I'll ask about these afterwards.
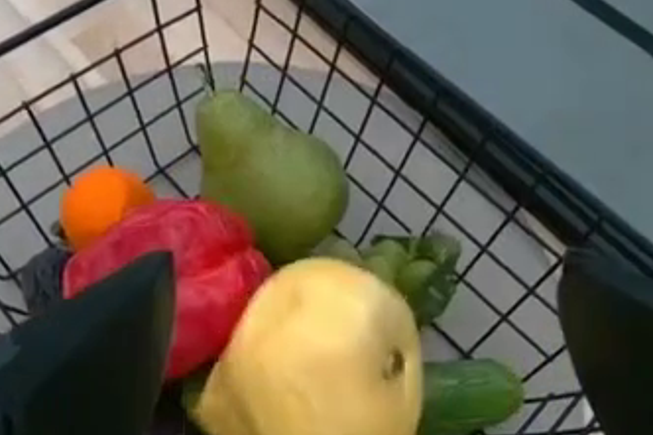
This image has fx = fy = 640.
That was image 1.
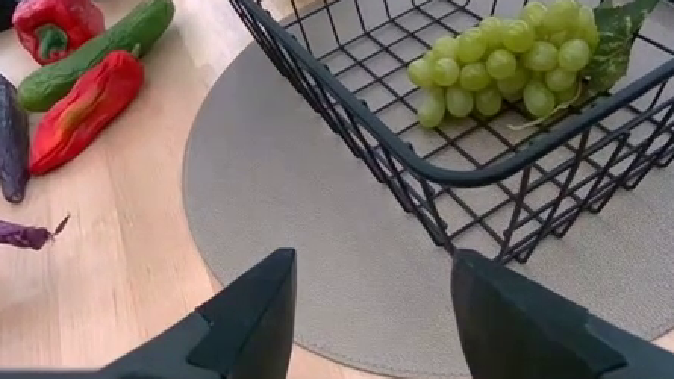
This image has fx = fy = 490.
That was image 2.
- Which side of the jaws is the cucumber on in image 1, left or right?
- Right.
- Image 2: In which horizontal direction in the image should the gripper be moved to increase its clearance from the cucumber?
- Right.
